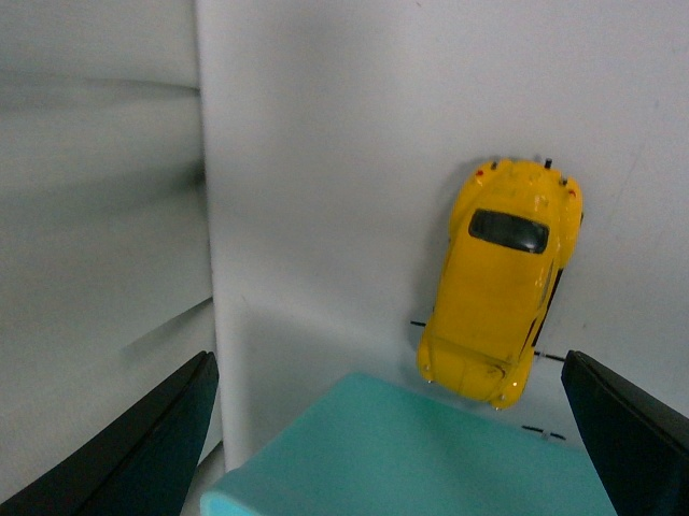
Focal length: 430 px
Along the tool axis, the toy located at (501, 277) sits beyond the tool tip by 5.3 cm.
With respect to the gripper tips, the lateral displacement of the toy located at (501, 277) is 4.7 cm to the right.
